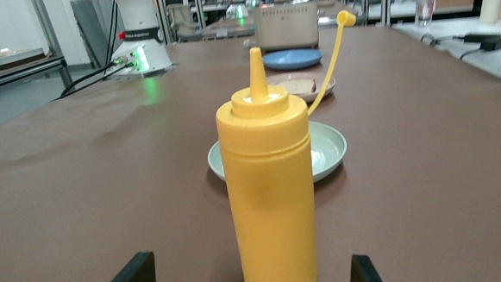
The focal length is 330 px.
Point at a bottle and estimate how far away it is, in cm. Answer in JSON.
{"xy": [263, 123], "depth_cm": 19.7}
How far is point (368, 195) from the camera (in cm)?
39.9
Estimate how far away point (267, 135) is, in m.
0.20
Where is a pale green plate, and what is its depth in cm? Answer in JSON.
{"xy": [328, 143], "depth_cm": 50.6}
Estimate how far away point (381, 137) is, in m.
0.54
